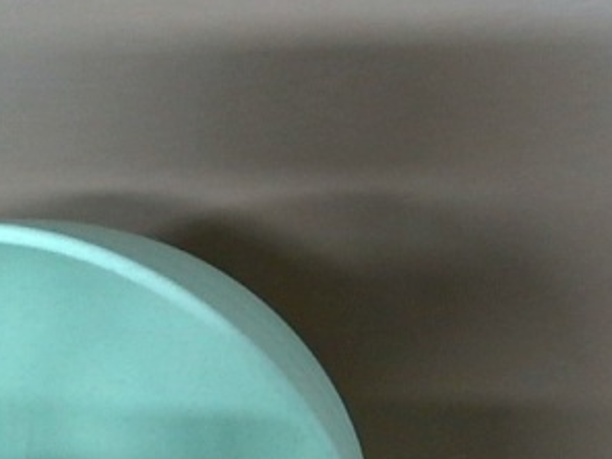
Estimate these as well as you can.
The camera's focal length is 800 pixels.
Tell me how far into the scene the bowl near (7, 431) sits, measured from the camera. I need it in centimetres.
I'd estimate 19.9 cm.
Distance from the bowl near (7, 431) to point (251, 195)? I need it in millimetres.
Around 80 mm, point to point.
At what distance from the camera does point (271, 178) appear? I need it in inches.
7.6 in or so.
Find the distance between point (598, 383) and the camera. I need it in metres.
Around 0.183 m.
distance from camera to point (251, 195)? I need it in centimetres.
It's roughly 19.6 cm from the lens.
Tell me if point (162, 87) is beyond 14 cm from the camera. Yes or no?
Yes.
